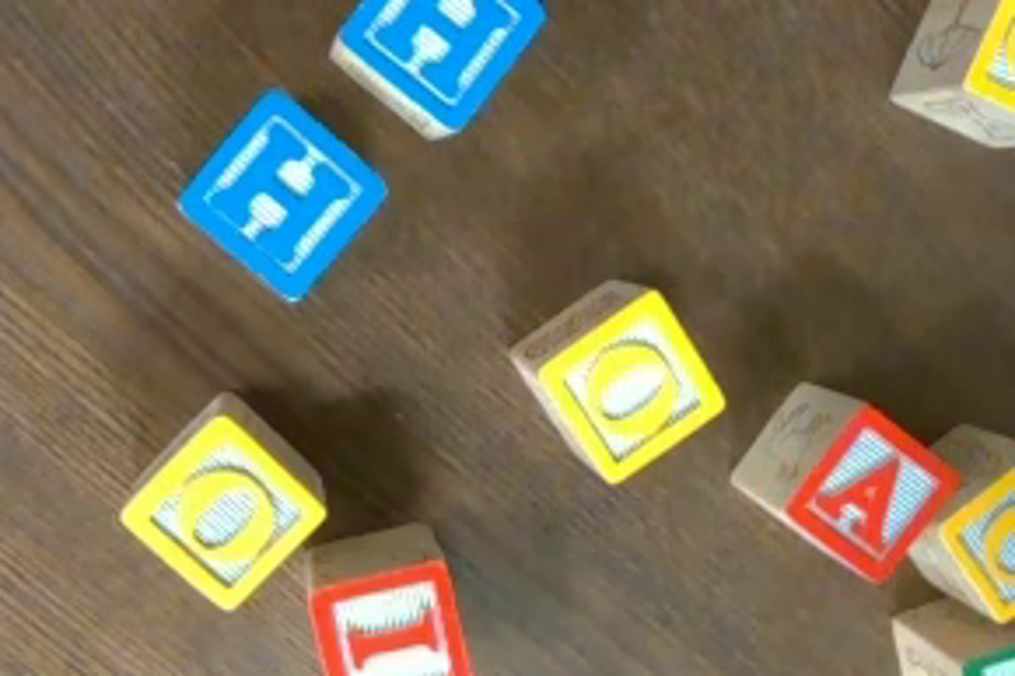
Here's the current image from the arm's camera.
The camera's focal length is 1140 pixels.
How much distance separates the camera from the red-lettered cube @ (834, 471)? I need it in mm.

243mm

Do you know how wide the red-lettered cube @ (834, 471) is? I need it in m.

0.040m

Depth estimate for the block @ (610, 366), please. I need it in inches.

9.2in

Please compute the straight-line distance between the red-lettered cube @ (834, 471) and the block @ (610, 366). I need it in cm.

5.5cm

